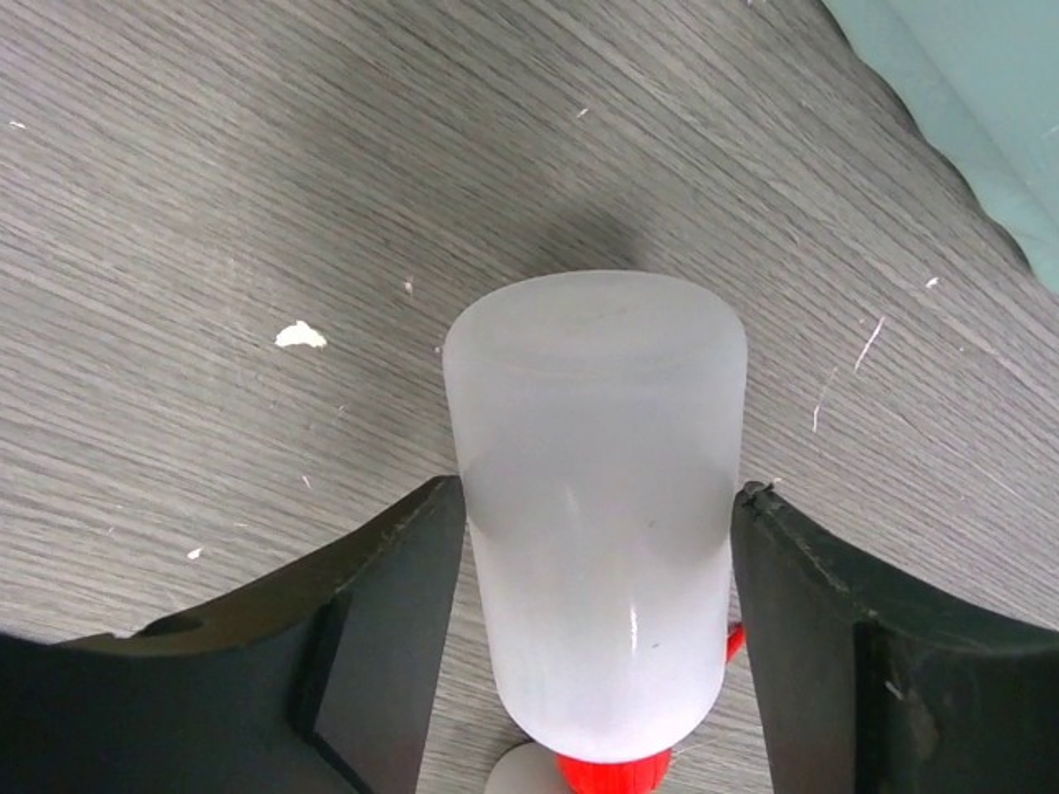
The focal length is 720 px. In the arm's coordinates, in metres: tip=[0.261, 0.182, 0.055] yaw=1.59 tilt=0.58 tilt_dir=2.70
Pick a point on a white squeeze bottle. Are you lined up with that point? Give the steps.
White squeeze bottle: at (593, 354)
Where the gripper would land: (592, 492)
Error right in the picture ≈ -0.005 m
Error up in the picture ≈ 0.036 m
Picture right, in the arm's axes = (cos(yaw), sin(yaw)) = (cos(1.59), sin(1.59)) = (-0.019, 1.000)
Picture up, in the arm's axes = (-sin(yaw), cos(yaw)) = (-1.000, -0.019)
Move = error right × picture right + error up × picture up = -0.005 × (-0.019, 1.000) + 0.036 × (-1.000, -0.019) = (-0.036, -0.006) m
Goal = tip + move = (0.261, 0.182) + (-0.036, -0.006) = (0.225, 0.176) m
Distance to move = √((-0.036)² + (-0.006)²) = 0.036 m
Lined up (within 0.02 m)? 0.036 ≥ 0.02, so no
